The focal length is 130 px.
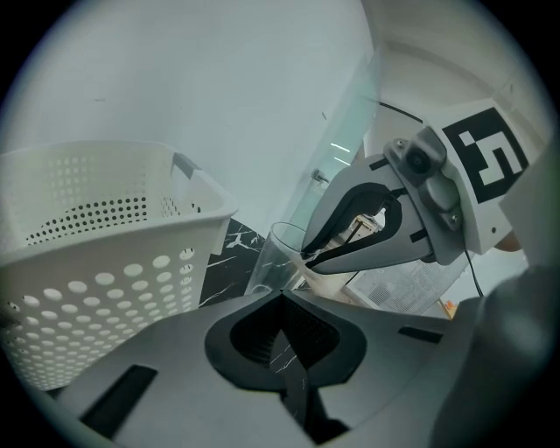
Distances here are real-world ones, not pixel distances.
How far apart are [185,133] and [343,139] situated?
4.362 feet

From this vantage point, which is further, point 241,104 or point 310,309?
point 241,104

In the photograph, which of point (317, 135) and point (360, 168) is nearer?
point (360, 168)

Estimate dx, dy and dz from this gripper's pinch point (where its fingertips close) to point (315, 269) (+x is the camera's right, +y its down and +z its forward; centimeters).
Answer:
(2.3, -1.2, 0.1)

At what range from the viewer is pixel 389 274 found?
1394 mm

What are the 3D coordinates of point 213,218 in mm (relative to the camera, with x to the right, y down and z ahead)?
(-41, -3, 75)

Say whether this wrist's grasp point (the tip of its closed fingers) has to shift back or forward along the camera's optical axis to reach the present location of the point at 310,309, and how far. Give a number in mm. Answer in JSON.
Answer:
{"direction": "back", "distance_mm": 36}

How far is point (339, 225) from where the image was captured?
0.122 meters

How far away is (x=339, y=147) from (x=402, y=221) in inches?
55.18

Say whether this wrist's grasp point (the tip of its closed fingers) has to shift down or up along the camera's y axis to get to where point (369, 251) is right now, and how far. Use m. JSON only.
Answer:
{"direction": "up", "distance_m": 0.032}

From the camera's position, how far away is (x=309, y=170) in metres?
1.022

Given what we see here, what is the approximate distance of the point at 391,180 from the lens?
0.083 m

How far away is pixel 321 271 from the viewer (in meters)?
0.108

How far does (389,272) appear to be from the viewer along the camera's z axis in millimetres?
1400

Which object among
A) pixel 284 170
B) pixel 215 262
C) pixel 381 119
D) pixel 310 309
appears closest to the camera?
pixel 310 309

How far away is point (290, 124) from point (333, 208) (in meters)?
0.745

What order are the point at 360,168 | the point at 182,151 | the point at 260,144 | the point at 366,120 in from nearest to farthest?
the point at 360,168
the point at 182,151
the point at 260,144
the point at 366,120

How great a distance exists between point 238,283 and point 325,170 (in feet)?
3.551

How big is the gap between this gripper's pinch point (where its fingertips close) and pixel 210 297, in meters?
0.197

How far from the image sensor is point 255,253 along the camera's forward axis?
0.386 meters

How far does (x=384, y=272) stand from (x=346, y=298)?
633mm

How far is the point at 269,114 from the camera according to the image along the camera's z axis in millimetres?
509

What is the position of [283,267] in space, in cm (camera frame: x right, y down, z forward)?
(0.3, 4.2, 12.4)

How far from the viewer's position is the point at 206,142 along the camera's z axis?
0.409 meters

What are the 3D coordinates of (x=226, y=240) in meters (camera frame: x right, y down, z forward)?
(-0.160, 0.049, 0.369)

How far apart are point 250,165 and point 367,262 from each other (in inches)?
26.01

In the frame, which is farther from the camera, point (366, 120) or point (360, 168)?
point (366, 120)
